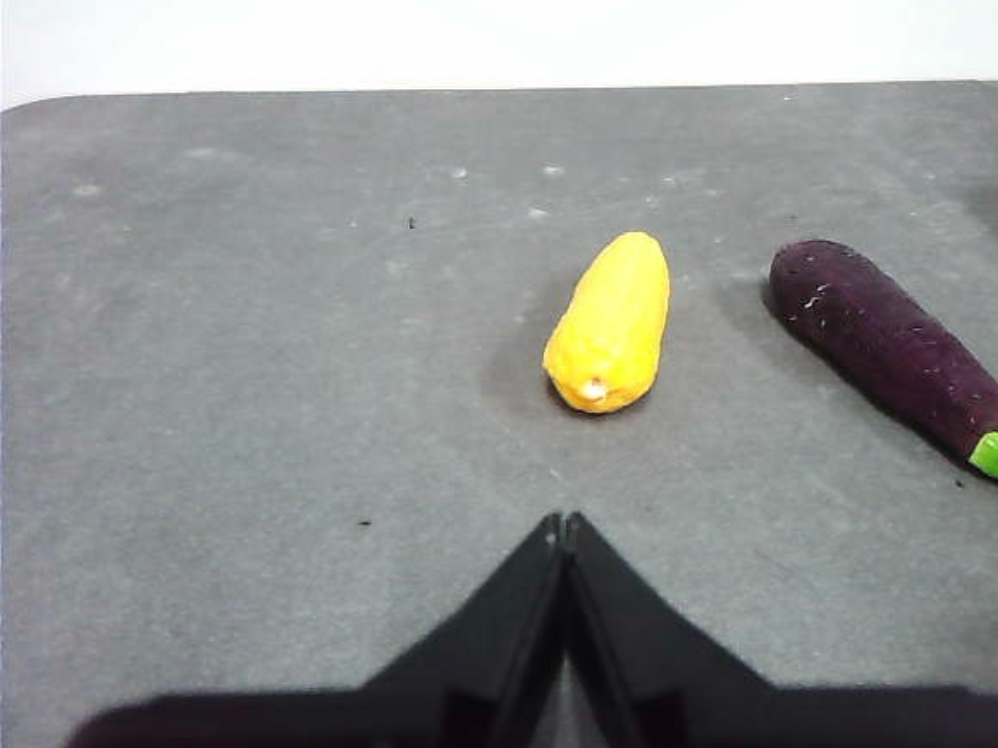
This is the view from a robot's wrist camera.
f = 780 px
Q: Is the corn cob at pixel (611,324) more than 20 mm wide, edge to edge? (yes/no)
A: yes
